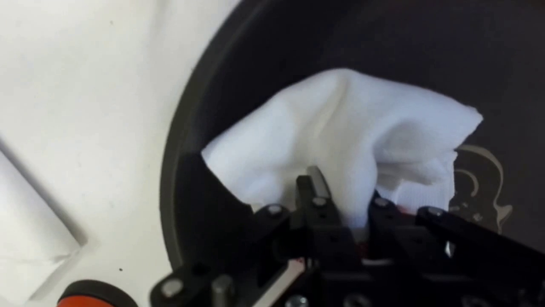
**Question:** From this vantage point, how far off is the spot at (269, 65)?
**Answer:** About 155 millimeters.

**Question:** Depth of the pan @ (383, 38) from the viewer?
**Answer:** Around 156 millimeters.

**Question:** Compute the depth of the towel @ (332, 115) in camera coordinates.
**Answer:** It's about 143 millimeters away.

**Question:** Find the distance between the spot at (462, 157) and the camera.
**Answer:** I'd estimate 182 millimeters.

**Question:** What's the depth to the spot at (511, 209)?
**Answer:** The camera is 195 millimeters from the spot at (511, 209).

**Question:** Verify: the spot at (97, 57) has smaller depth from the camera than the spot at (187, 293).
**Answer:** Nope.

